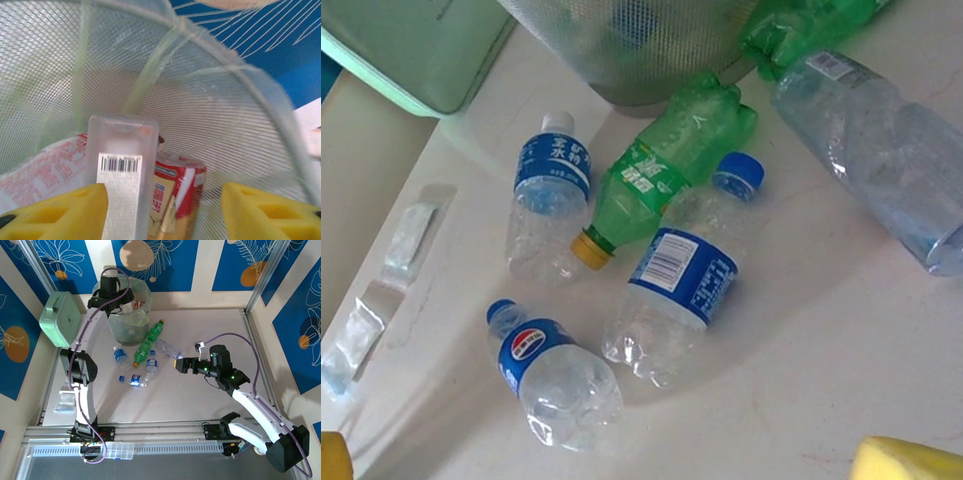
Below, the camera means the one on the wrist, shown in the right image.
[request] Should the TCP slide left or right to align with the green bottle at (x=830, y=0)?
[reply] right
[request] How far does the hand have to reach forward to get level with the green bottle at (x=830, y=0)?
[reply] About 11.7 in, forward only.
